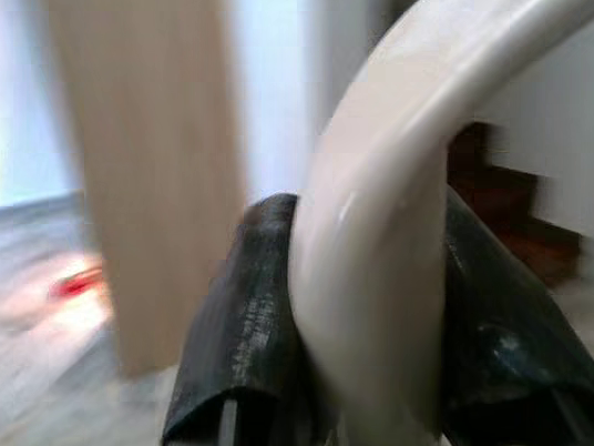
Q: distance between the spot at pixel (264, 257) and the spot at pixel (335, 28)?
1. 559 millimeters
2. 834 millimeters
2. 834 millimeters
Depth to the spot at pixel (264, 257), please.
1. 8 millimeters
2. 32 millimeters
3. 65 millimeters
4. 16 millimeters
3. 65 millimeters
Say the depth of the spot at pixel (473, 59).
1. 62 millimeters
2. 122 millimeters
1. 62 millimeters
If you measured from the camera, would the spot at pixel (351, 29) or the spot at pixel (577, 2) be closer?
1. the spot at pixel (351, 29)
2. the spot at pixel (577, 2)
2. the spot at pixel (577, 2)
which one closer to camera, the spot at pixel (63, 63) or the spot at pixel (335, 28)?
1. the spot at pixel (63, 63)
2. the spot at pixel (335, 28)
2. the spot at pixel (335, 28)
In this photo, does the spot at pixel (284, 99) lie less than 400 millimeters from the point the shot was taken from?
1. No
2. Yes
1. No
